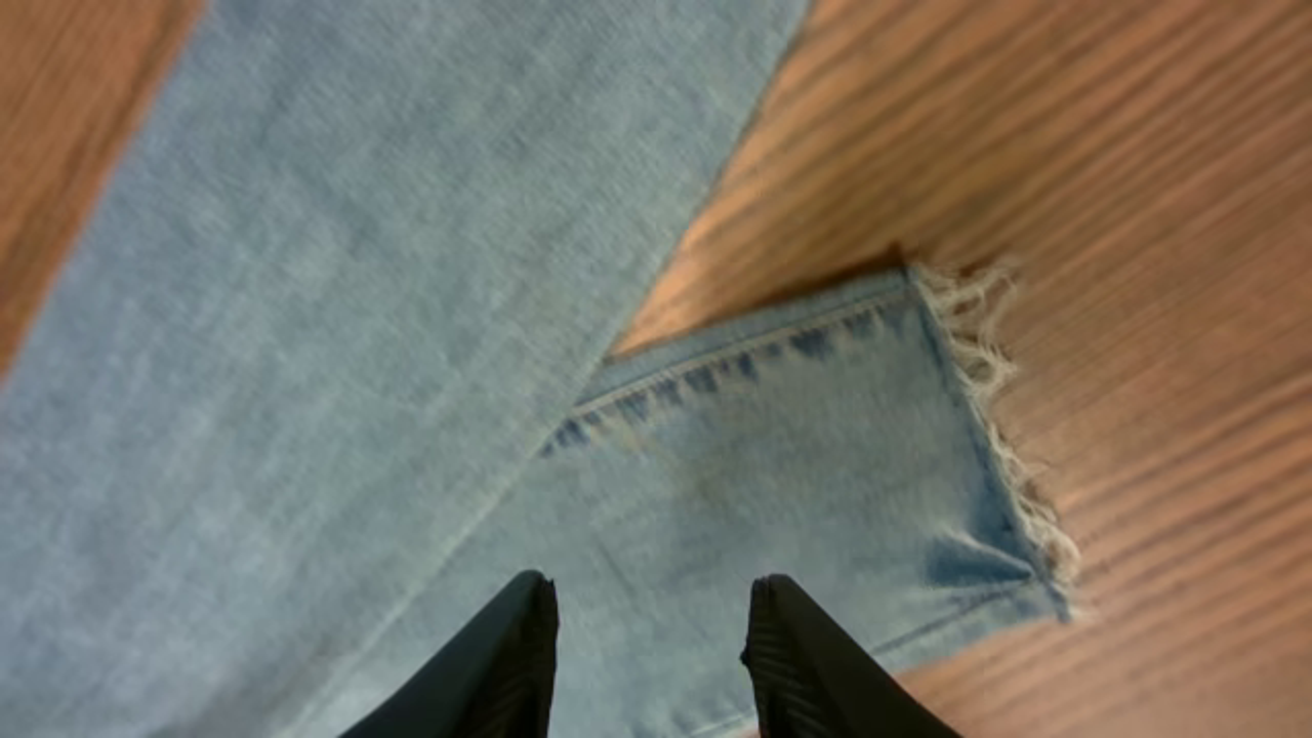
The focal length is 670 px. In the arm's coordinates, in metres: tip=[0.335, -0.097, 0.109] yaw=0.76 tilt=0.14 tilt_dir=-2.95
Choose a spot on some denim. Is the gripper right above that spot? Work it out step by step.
Denim: pixel (413, 181)
Where the gripper would land: (698, 350)
Error right in the picture ~ -0.086 m
Error up in the picture ~ 0.049 m
Picture right, in the arm's axes = (cos(yaw), sin(yaw)) = (cos(0.76), sin(0.76)) = (0.725, 0.689)
Picture up, in the arm's axes = (-sin(yaw), cos(yaw)) = (-0.689, 0.725)
Move = error right * picture right + error up * picture up = -0.086 * (0.725, 0.689) + 0.049 * (-0.689, 0.725) = (-0.096, -0.024) m
Goal = tip + move = (0.335, -0.097) + (-0.096, -0.024) = (0.239, -0.121) m
Distance to move = sqrt((-0.096)**2 + (-0.024)**2) = 0.099 m
Lined up (within 0.02 m)? 0.099 >= 0.02, so no
